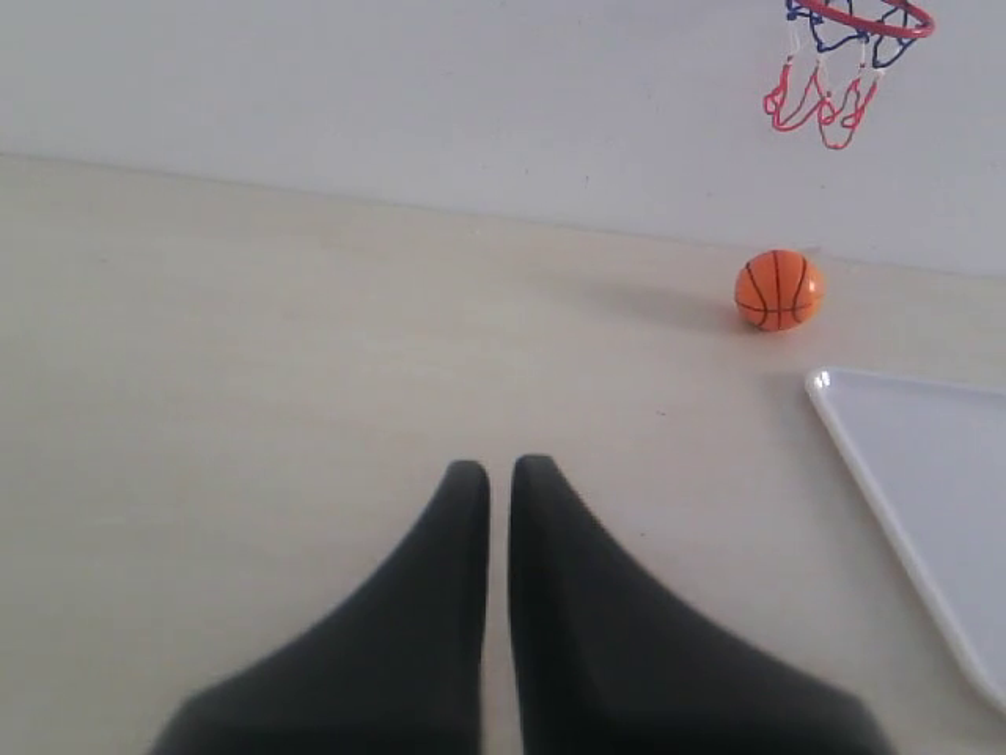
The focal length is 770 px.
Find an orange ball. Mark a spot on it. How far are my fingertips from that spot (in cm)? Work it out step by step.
Where the fingertips would meet: at (510, 548), depth ≈ 12.0 cm
Orange ball: at (780, 291), depth ≈ 56.1 cm
Ahead = object depth - fingertip depth = 56.1 - 12.0 = 44.1 cm
Right of the fingertips ≈ 20.1 cm
Down from the fingertips ≈ -6.9 cm
Total distance = √(ahead² + right² + down²) = √(44.1² + 20.1² + (-6.9)²) = 49.0 cm
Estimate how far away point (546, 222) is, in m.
0.717
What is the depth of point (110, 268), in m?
0.528
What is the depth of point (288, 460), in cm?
39.7
